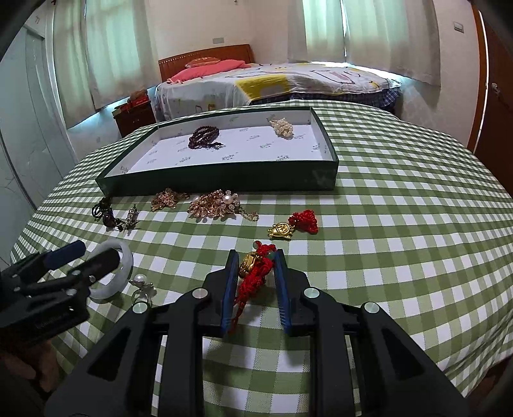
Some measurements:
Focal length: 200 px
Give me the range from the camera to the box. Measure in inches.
7.7 in

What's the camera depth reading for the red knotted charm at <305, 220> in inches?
6.3 in

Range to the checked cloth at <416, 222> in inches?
5.8 in

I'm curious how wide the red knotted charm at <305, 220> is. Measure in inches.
0.9 in

